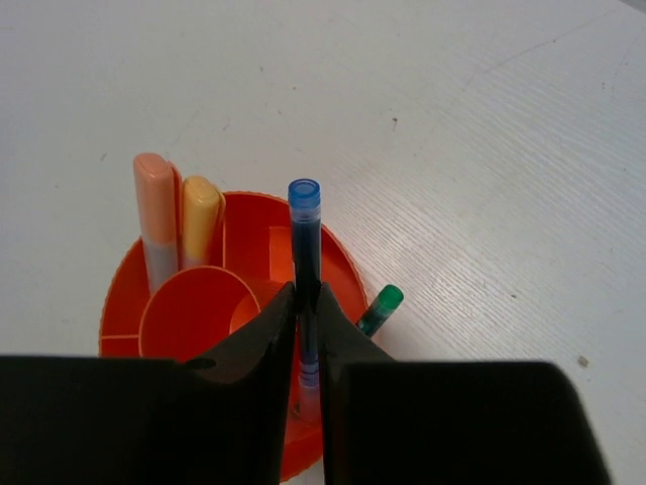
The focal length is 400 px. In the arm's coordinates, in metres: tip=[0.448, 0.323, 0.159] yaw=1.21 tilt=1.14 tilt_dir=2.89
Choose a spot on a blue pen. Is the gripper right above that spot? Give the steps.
Blue pen: at (304, 192)
Spot straight below the gripper: (306, 292)
Gap right in the image ≈ 0.008 m
Gap up in the image ≈ 0.027 m
Image right, in the arm's axes = (cos(yaw), sin(yaw)) = (cos(1.21), sin(1.21)) = (0.353, 0.936)
Image up, in the arm's axes = (-sin(yaw), cos(yaw)) = (-0.936, 0.353)
Move = gap right × image right + gap up × image up = 0.008 × (0.353, 0.936) + 0.027 × (-0.936, 0.353) = (-0.022, 0.017) m
Target = tip + move = (0.448, 0.323) + (-0.022, 0.017) = (0.426, 0.340) m
Length of the move = √((-0.022)² + 0.017²) = 0.028 m
Lined up (within 0.02 m)? 0.028 ≥ 0.02, so no
